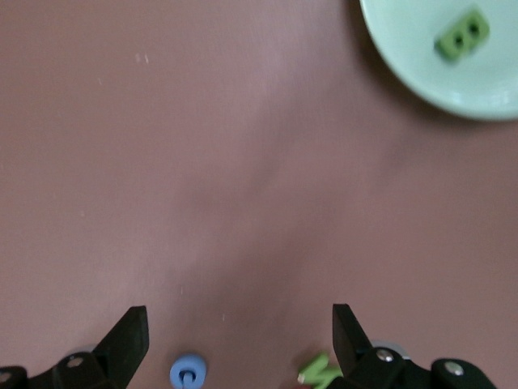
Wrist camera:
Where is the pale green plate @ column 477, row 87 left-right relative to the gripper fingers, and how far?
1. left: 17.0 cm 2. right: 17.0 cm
2.
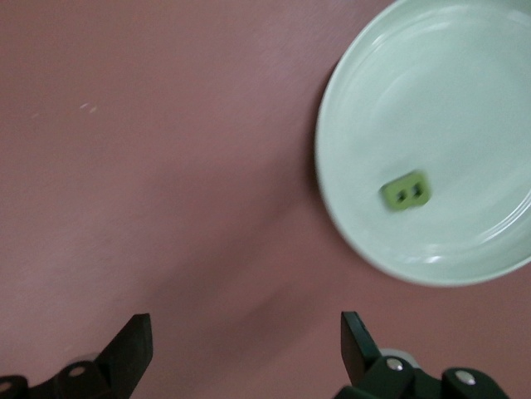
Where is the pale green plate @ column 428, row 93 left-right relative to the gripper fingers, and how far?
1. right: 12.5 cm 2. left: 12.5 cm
1.
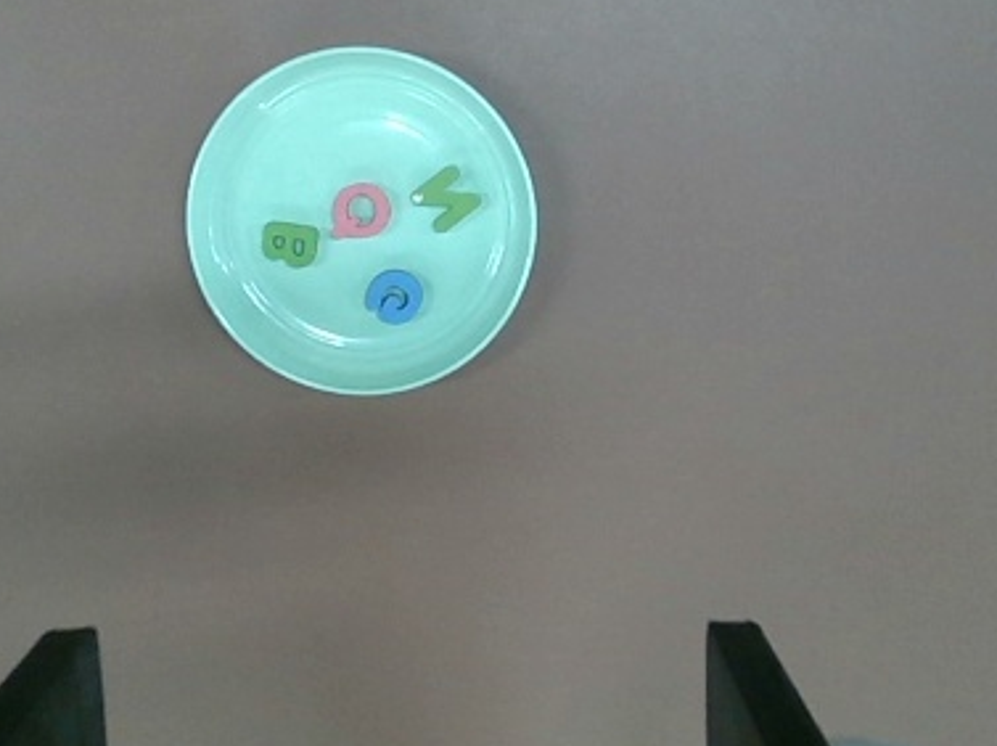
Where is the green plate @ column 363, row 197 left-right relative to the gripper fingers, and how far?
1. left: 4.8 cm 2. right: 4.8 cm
1.
